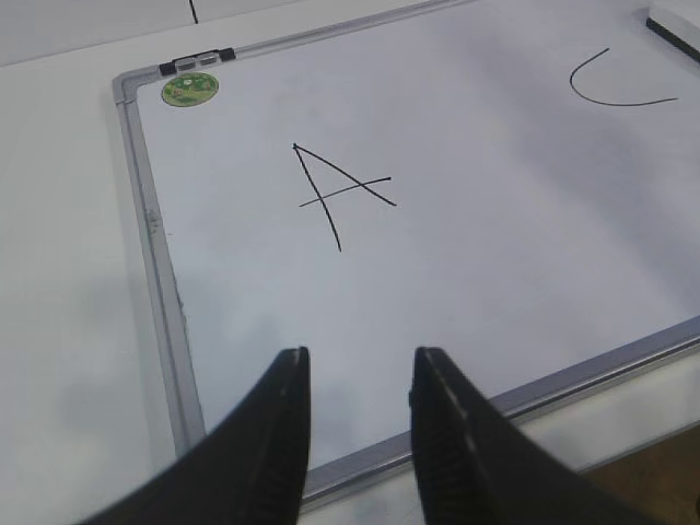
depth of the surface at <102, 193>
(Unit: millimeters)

Around 460 millimeters.

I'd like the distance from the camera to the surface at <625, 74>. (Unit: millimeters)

Around 546 millimeters.

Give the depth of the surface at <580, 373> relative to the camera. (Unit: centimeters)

Around 35.0 centimeters.

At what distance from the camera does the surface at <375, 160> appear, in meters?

Around 0.483 meters.

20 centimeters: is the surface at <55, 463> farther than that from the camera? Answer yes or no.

Yes.

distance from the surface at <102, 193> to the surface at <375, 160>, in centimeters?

Around 23.7 centimeters.

